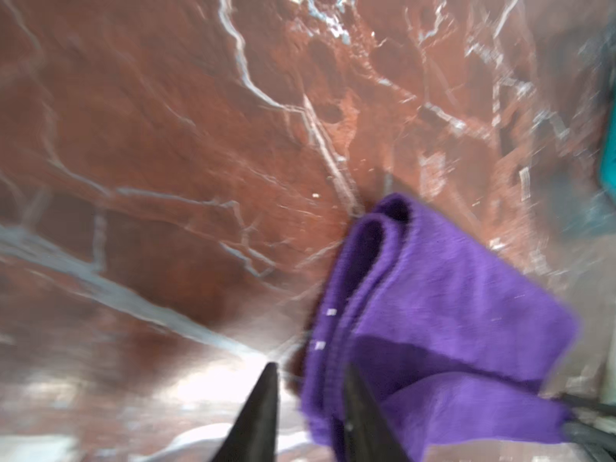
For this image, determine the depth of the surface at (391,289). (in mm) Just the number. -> 132
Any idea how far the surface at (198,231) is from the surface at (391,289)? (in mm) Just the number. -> 95
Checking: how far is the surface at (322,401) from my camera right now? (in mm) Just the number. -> 128
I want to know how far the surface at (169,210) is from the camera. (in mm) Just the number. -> 98
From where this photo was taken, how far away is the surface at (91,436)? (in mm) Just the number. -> 94
